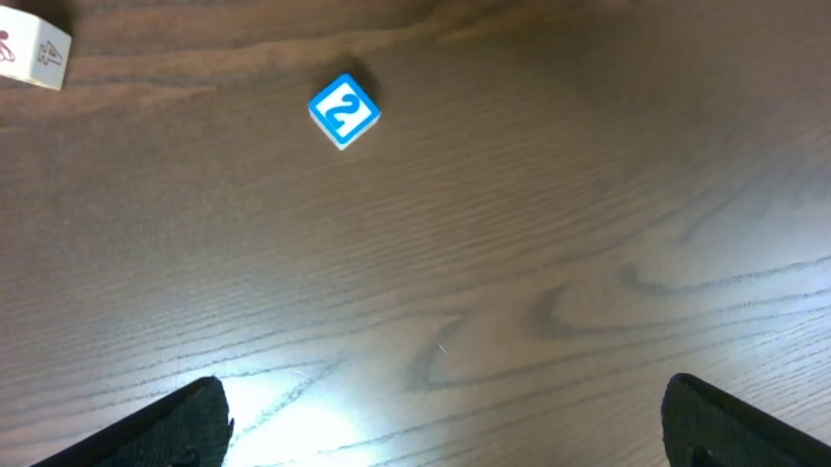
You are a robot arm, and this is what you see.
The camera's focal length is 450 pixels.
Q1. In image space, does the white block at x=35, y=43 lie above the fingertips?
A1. Yes.

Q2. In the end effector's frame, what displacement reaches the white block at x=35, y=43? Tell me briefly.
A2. The move is 19.9 centimeters left, 7.1 centimeters up and 16.7 centimeters forward.

